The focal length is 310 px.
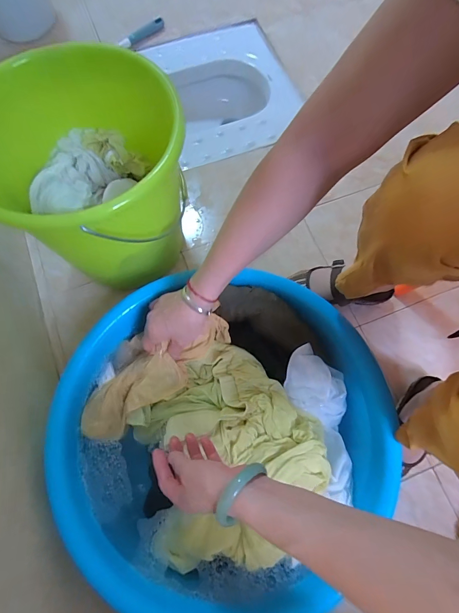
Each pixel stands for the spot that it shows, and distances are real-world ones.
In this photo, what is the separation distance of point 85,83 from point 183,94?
48.0cm

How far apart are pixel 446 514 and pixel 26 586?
2.240 feet

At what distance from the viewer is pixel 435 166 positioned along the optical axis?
0.214 m

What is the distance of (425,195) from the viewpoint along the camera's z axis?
0.731ft

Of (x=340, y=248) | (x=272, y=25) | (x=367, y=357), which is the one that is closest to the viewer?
(x=367, y=357)

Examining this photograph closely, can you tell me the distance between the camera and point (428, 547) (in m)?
0.201

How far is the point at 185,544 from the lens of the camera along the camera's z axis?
416mm

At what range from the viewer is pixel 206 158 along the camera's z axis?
81.0 cm

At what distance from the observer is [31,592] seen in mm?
362

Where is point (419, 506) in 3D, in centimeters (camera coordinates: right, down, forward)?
(36.1, 38.4, 57.5)

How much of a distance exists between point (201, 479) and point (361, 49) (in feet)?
1.258

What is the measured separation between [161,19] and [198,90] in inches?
7.75

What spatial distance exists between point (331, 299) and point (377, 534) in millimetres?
455

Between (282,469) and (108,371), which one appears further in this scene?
(108,371)

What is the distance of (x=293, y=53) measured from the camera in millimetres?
936

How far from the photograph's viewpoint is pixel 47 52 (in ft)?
1.544

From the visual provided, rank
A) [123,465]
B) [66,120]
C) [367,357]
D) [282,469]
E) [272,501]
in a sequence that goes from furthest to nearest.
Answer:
[66,120] → [367,357] → [123,465] → [282,469] → [272,501]

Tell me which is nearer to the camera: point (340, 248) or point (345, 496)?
point (345, 496)

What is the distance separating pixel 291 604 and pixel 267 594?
0.032 m

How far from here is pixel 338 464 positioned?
452 mm

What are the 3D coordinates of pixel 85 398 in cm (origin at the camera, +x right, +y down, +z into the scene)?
(-22.6, 14.7, 47.9)

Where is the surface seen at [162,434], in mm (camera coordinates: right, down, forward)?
(-102, 197, 463)

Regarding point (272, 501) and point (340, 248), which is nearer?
point (272, 501)
